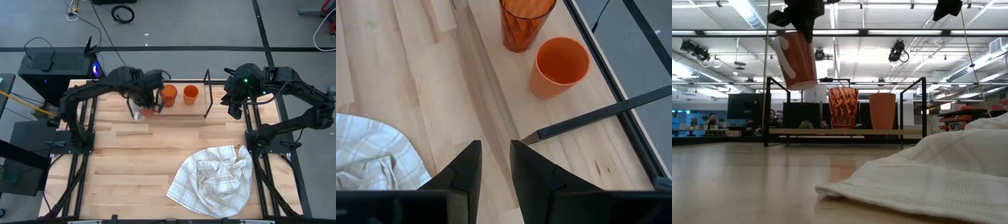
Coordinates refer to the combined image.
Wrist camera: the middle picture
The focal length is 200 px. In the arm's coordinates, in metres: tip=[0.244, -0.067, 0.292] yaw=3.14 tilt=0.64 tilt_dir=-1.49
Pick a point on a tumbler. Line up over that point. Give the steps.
Tumbler: pixel (524, 22)
Going straight down, the gripper lands at: (494, 165)
Error right in the image: about 0.049 m
Error up in the image: about 0.209 m
Image right, in the arm's axes = (cos(yaw), sin(yaw)) = (cos(3.14), sin(3.14)) = (-1.000, 0.002)
Image up, in the arm's axes = (-sin(yaw), cos(yaw)) = (-0.002, -1.000)
Move = error right * image right + error up * image up = 0.049 * (-1.000, 0.002) + 0.209 * (-0.002, -1.000) = (-0.049, -0.209) m
Target = tip + move = (0.244, -0.067) + (-0.049, -0.209) = (0.195, -0.276) m
Length of the move = sqrt((-0.049)^2 + (-0.209)^2) = 0.215 m
Already lined up (within 0.02 m)? 0.215 >= 0.02, so no
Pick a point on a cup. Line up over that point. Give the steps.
Cup: pixel (560, 65)
Going straight down, the gripper lands at: (494, 165)
Error right in the image: about 0.118 m
Error up in the image: about 0.166 m
Image right, in the arm's axes = (cos(yaw), sin(yaw)) = (cos(3.14), sin(3.14)) = (-1.000, 0.002)
Image up, in the arm's axes = (-sin(yaw), cos(yaw)) = (-0.002, -1.000)
Move = error right * image right + error up * image up = 0.118 * (-1.000, 0.002) + 0.166 * (-0.002, -1.000) = (-0.118, -0.166) m
Target = tip + move = (0.244, -0.067) + (-0.118, -0.166) = (0.126, -0.233) m
Length of the move = sqrt((-0.118)^2 + (-0.166)^2) = 0.204 m
Already lined up (within 0.02 m)? 0.204 >= 0.02, so no
